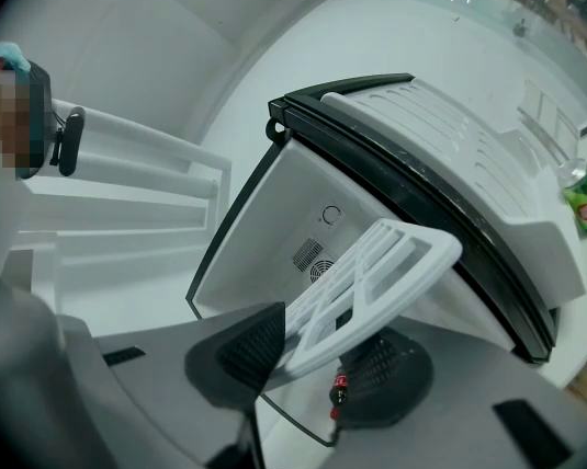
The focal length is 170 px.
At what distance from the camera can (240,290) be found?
42.5 cm

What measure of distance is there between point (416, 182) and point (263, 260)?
0.388 m

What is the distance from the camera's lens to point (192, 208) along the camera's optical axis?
1124mm

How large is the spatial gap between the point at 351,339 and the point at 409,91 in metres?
0.418

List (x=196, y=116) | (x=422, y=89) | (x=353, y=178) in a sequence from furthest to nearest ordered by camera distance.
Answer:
(x=196, y=116)
(x=422, y=89)
(x=353, y=178)

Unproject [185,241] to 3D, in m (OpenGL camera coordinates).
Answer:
(-0.717, -0.053, -1.018)

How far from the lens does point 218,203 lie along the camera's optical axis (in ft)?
3.700

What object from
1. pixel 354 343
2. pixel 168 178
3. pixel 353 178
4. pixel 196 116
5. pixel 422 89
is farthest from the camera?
pixel 196 116

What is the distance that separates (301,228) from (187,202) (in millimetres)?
1101

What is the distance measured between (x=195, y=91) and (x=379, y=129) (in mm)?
1975

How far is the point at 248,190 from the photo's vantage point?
0.781ft

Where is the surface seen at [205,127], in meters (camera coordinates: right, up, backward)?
(-0.822, 0.956, -1.264)

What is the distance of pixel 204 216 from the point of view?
1.232 m

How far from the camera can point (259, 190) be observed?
0.766 feet

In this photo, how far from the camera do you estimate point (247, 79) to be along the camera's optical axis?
102.7 cm

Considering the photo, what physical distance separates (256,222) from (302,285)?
9.24 inches

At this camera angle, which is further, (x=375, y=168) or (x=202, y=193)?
(x=202, y=193)

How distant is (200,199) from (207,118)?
2.591ft

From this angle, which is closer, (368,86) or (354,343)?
(354,343)

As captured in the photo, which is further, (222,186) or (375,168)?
(222,186)

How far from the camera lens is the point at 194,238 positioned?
109.1cm

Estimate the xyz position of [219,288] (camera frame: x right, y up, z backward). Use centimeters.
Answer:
(-17.0, -12.5, -36.3)

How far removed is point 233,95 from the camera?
3.603 feet
